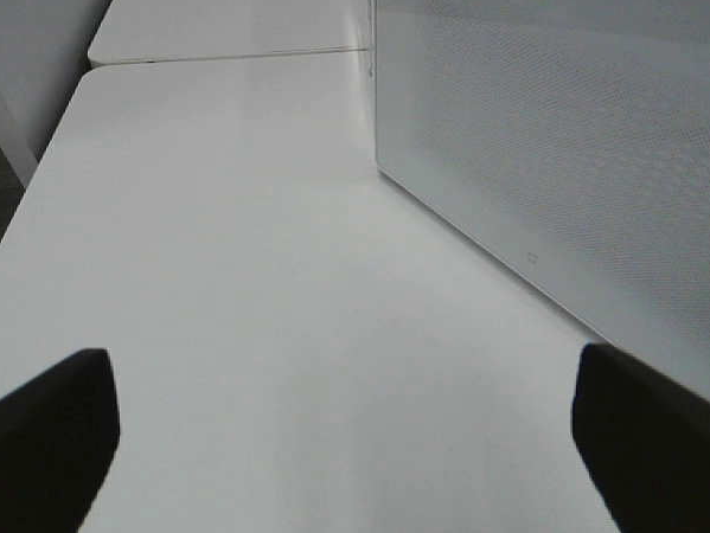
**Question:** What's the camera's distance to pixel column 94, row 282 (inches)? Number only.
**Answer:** 18.1

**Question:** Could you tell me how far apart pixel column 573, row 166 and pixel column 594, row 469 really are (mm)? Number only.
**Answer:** 251

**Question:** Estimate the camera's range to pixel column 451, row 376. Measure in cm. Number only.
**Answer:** 39.0

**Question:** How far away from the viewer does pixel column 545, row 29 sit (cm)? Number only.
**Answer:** 30.0

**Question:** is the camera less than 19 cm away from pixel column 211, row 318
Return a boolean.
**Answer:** False

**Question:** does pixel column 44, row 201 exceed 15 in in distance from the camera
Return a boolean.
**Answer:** True

